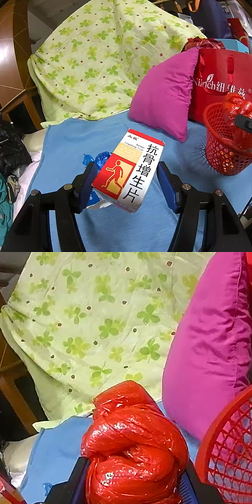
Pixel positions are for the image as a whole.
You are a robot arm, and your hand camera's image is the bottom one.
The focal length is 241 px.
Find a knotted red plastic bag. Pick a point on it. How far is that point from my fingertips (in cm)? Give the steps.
Where the fingertips would meet: pixel (133, 465), depth ≈ 12.9 cm
Knotted red plastic bag: pixel (133, 468), depth ≈ 8.9 cm
Forward = object depth − fingertip depth = 8.9 − 12.9 = -4.0 cm
Right of the fingertips ≈ 0.0 cm
Down from the fingertips ≈ -1.0 cm
Distance = √(forward² + right² + down²) = √((-4.0)² + 0.0² + (-1.0)²) = 4.1 cm
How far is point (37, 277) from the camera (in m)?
1.133
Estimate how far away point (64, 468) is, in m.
0.724
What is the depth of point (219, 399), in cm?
36.1
